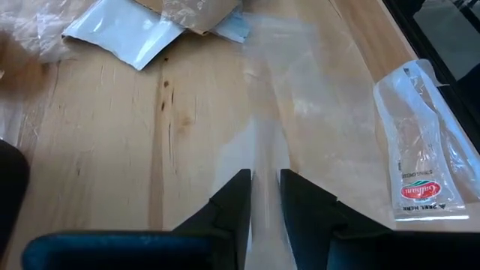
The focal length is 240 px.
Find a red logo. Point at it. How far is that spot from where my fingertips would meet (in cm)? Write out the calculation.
Where the fingertips would meet: at (264, 179), depth ≈ 11.0 cm
Red logo: at (422, 190), depth ≈ 14.8 cm
Forward = object depth − fingertip depth = 14.8 − 11.0 = 3.8 cm
Right of the fingertips ≈ 10.1 cm
Down from the fingertips ≈ 1.4 cm
Distance = √(forward² + right² + down²) = √(3.8² + 10.1² + 1.4²) = 10.9 cm
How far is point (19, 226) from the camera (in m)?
0.15
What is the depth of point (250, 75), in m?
0.20
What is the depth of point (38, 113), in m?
0.18
